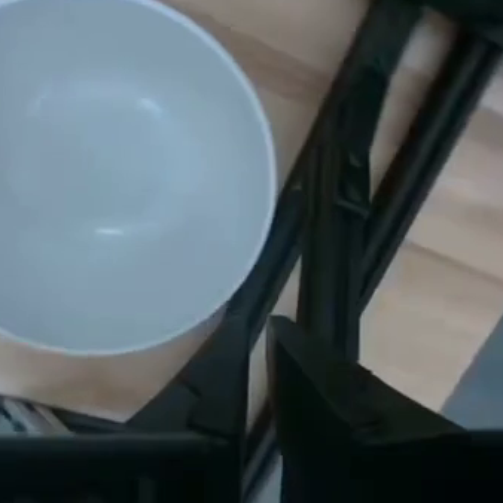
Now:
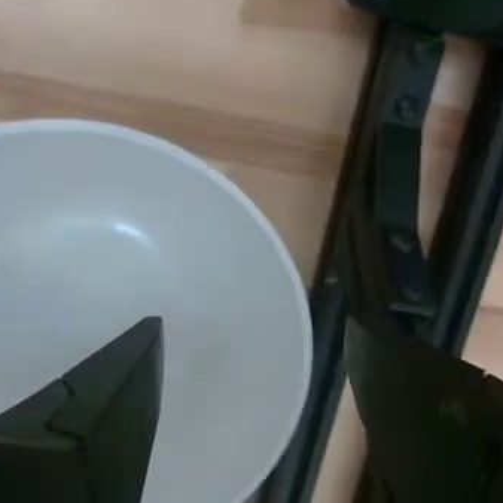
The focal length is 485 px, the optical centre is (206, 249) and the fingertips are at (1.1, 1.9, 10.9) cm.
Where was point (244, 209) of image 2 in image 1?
[248, 99]
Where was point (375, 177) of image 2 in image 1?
[347, 110]
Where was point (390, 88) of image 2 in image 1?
[370, 38]
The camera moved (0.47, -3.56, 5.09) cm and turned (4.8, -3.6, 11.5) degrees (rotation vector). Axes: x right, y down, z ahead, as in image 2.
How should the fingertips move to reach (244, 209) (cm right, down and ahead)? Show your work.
In image 1: (248, 99)
Lens distortion: small
Without the rotation = (248, 99) rotated by (-4.8, 3.6, -11.5) degrees = (251, 133)
Parallax in y = 133 - 209 = -76 px
Pixels from centre = 133 - 249 = -116 px
Depth = (focal length × move down - pixels from centre × move ahead) / parallax = (485 × (-3.56) - (-116) × 5.09) / (-76) = (-1726.6 - (-590.44)) / (-76) = -1136.16 / (-76) = 14.9 cm
Right of the camera = (x - centre x) × depth / focal length = (244 - 206) × 14.9 / 485 = 1.2 cm
Down from the camera = (y - centre y) × depth / focal length = (209 - 249) × 14.9 / 485 = -1.2 cm
From the fingertips = (right, down, depth) - fingertips = (1.2, -1.2, 14.9) - (1.1, 1.9, 10.9) = (0.1, -3.1, 4.0) cm
Would closing now pinch that exact spot? no
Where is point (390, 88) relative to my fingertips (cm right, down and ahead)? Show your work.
In image 1: (370, 38)
Lens distortion: small
Without the rotation = (370, 38) rotated by (-4.8, 3.6, -11.5) degrees = (357, 50)
Parallax in y = 50 - 88 = -38 px
Pixels from centre = 50 - 249 = -199 px
Depth = (focal length × move down - pixels from centre × move ahead) / parallax = (485 × (-3.56) - (-199) × 5.09) / (-38) = (-1726.6 - (-1012.91)) / (-38) = -713.69 / (-38) = 18.8 cm
Right of the camera = (x - centre x) × depth / focal length = (390 - 206) × 18.8 / 485 = 7.1 cm
Down from the camera = (y - centre y) × depth / focal length = (88 - 249) × 18.8 / 485 = -6.2 cm
From the fingertips = (right, down, depth) - fingertips = (7.1, -6.2, 18.8) - (1.1, 1.9, 10.9) = (6.0, -8.1, 7.9) cm
Would closing now pinch that exact spot? no
